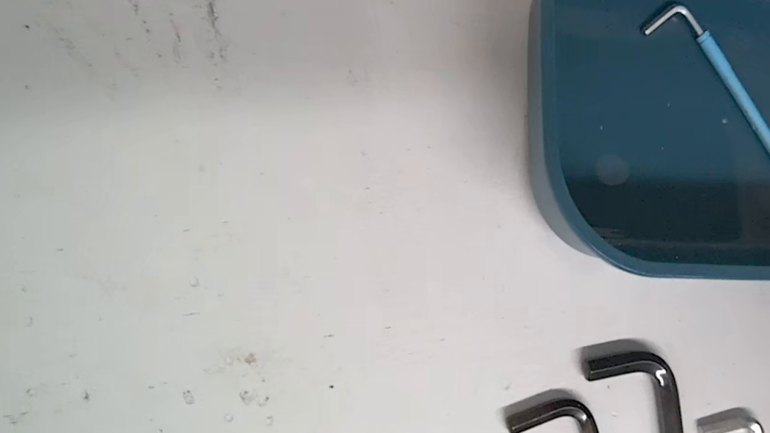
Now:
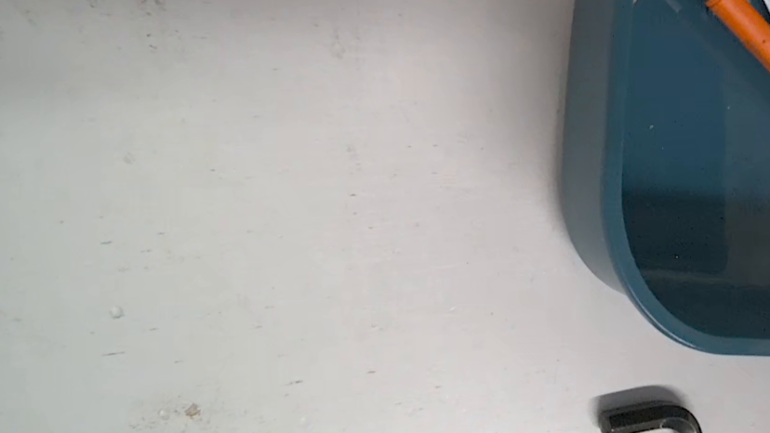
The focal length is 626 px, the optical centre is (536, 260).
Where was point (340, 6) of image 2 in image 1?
[352, 49]
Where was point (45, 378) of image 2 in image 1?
[143, 333]
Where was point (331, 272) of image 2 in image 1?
[353, 248]
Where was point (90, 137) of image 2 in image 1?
[176, 154]
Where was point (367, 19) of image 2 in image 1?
[372, 57]
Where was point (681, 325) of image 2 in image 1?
[619, 253]
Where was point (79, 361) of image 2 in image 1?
[167, 320]
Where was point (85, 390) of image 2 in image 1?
[171, 342]
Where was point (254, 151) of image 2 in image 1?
[292, 159]
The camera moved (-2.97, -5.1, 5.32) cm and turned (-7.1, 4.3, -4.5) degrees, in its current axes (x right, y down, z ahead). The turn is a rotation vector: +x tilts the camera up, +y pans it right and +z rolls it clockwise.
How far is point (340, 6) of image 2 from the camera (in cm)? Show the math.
In image 1: (352, 49)
Lens distortion: small, but non-square pixels can throw off triangulation
Depth ≈ 21.5 cm
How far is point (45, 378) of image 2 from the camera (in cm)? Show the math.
In image 1: (143, 333)
Lens distortion: small
With the camera's turn undone = (143, 333) rotated by (7.1, -4.3, 4.5) degrees = (74, 223)
Parallax in y = 223 − 378 = -155 px
Pixels from centre = 223 − 260 = -37 px
Depth = (focal length × move down − pixels from centre × move ahead) / parallax = (626 × (-5.1) − (-37) × 5.32) / (-155) = (-3192.6 − (-196.84)) / (-155) = -2995.76 / (-155) = 19.3 cm
